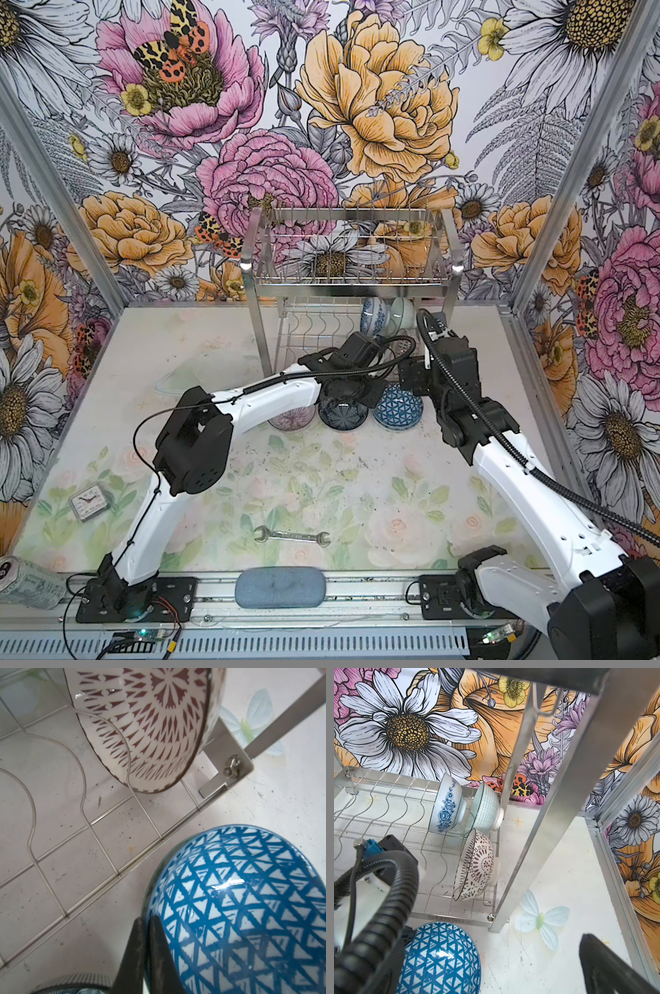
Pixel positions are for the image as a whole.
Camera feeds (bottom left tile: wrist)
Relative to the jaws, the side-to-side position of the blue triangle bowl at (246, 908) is 3.0 inches to the right.
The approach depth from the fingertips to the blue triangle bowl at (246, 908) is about 1.4 inches.
